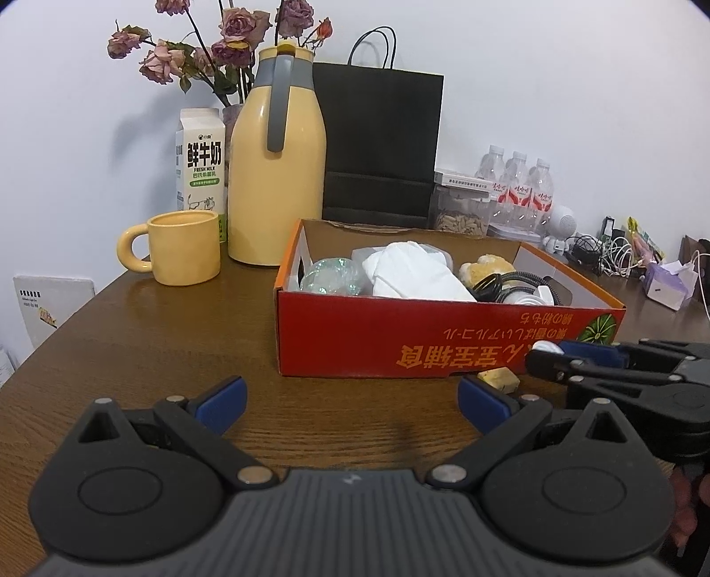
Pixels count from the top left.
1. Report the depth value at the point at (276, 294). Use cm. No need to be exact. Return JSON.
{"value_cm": 21}
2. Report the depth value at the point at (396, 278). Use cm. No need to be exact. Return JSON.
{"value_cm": 26}
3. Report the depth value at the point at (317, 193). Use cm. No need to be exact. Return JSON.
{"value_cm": 45}
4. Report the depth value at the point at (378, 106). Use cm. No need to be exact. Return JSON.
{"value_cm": 50}
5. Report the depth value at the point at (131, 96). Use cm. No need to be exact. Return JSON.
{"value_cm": 52}
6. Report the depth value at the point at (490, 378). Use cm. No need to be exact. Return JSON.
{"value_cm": 24}
